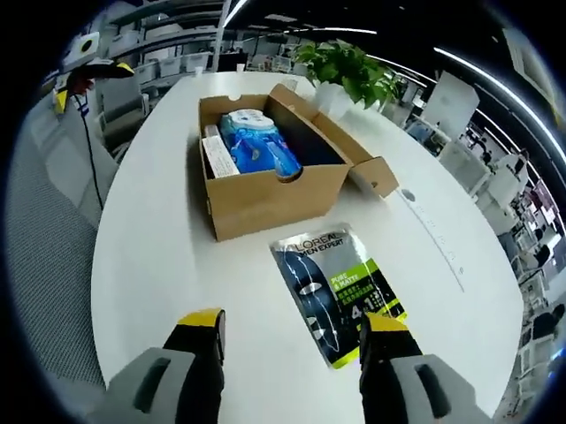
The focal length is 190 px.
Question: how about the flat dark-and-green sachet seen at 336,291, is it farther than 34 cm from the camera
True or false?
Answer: False

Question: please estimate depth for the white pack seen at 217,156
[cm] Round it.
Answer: About 20 cm

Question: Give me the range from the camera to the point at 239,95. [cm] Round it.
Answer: About 57 cm

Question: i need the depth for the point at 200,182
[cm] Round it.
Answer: About 26 cm

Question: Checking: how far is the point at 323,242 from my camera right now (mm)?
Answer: About 235 mm

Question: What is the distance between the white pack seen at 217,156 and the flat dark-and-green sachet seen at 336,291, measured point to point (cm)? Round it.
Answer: About 21 cm

